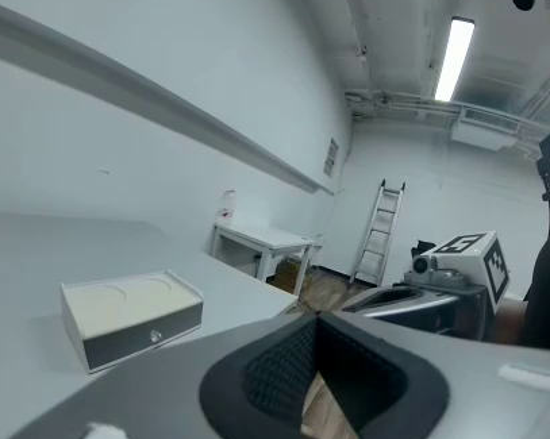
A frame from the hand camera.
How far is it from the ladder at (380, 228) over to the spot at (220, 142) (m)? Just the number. 2.78
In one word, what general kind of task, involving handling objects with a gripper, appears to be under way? Manipulation
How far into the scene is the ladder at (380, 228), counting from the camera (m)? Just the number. 3.09
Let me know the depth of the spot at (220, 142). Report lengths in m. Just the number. 1.52
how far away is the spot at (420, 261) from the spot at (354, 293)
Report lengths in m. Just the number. 2.89
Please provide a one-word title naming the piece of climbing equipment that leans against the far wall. Ladder
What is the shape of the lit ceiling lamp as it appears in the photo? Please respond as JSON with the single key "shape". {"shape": "rectangular"}
